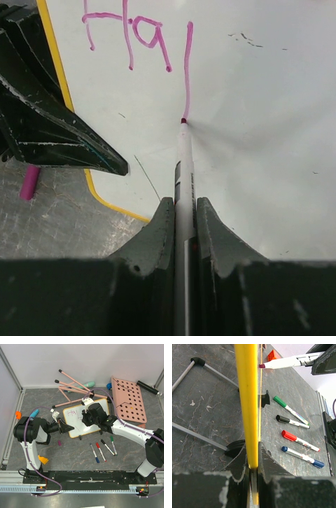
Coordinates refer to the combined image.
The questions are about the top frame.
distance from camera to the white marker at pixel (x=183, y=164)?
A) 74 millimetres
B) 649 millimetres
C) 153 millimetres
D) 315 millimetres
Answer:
C) 153 millimetres
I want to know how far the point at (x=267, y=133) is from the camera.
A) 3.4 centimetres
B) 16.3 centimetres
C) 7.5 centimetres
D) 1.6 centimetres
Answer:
B) 16.3 centimetres
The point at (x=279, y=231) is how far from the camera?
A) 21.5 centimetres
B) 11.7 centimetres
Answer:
A) 21.5 centimetres
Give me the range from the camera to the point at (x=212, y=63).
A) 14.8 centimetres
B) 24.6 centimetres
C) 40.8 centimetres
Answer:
A) 14.8 centimetres
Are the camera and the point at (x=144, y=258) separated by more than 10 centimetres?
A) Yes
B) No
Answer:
B) No
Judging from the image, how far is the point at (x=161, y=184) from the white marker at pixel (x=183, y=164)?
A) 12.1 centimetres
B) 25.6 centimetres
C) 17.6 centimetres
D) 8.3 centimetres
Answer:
D) 8.3 centimetres
